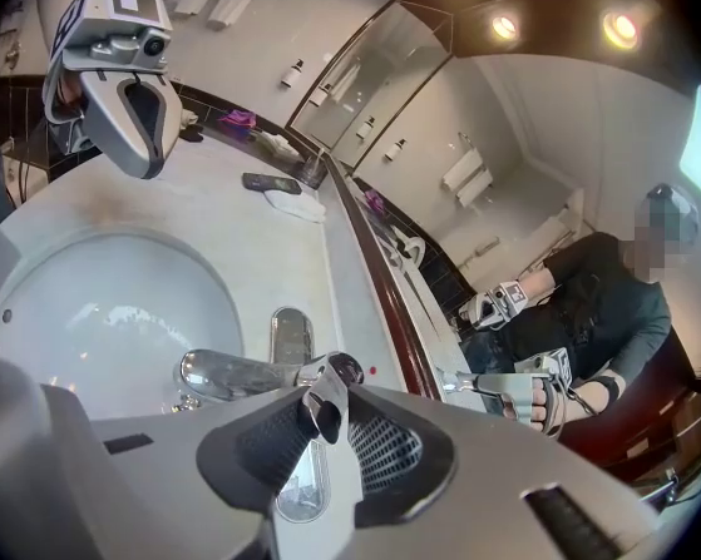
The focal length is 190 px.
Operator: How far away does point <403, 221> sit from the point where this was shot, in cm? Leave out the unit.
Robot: 158.3
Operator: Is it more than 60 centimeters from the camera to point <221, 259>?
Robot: Nope
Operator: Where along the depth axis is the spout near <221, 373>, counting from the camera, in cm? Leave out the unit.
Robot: 10.0
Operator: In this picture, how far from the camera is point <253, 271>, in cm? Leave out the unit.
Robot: 28.8
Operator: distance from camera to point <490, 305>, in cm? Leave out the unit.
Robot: 43.4
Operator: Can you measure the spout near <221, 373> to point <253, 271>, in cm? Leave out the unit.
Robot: 21.6
